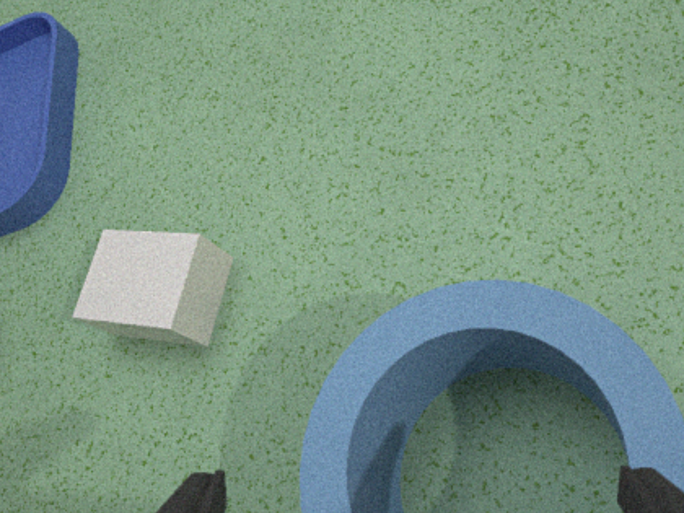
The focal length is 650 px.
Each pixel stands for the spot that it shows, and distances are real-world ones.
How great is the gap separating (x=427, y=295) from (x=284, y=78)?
17.1cm

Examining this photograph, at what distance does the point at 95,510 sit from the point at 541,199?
0.715 ft

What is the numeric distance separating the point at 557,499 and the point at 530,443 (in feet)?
0.062

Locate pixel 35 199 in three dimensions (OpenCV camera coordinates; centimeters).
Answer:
(-15.7, -2.9, 34.6)

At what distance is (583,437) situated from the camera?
0.207 meters

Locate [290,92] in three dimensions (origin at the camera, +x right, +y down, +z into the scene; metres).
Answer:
(-0.024, -0.079, 0.319)

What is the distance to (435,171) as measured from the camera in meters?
0.269

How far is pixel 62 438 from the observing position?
0.292 m

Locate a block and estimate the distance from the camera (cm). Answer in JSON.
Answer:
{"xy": [155, 285], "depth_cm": 27.0}

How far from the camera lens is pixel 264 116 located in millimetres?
320

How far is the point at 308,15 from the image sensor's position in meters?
0.335

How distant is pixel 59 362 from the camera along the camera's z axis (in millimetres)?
310

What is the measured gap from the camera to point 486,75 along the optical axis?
0.277m

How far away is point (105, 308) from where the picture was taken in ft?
0.906
